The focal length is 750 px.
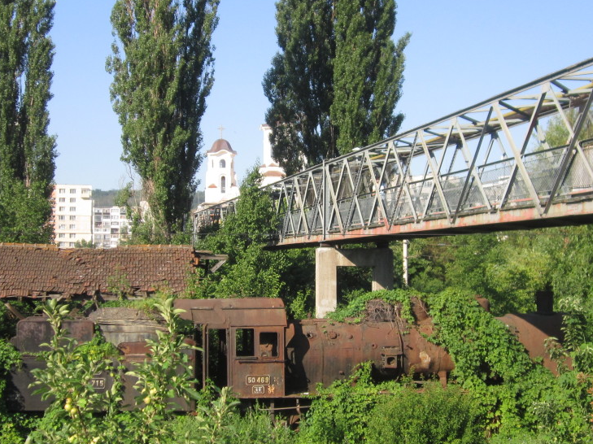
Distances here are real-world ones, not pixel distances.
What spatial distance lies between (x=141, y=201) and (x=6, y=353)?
60.8ft

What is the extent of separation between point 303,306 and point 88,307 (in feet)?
28.2

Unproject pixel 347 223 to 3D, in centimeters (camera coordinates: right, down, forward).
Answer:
(159, 5, 2353)

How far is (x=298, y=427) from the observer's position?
1570cm

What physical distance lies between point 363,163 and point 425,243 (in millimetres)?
18102

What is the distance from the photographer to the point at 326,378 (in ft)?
52.4

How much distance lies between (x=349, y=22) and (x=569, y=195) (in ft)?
68.2

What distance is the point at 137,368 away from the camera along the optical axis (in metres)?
4.48

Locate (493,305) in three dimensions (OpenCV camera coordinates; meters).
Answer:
(7.89, 3.36, 30.36)

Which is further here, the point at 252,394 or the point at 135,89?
the point at 135,89

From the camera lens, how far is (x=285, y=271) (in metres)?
28.3

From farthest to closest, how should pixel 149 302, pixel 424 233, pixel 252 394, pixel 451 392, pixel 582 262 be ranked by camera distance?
pixel 582 262 > pixel 424 233 > pixel 252 394 > pixel 451 392 > pixel 149 302

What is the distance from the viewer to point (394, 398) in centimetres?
1316

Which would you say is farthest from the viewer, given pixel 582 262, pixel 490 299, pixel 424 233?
pixel 490 299

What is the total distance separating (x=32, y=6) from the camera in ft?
121

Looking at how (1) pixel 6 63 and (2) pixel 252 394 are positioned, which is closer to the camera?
(2) pixel 252 394

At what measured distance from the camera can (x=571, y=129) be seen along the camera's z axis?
13762 mm

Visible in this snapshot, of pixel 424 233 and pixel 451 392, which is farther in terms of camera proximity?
pixel 424 233

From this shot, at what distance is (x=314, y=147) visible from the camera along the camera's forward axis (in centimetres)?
3442

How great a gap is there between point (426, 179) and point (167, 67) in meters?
16.1

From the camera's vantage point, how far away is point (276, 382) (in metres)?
15.4

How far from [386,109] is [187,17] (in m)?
9.44

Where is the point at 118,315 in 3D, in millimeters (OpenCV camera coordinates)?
(-3859, 2018, 16071)
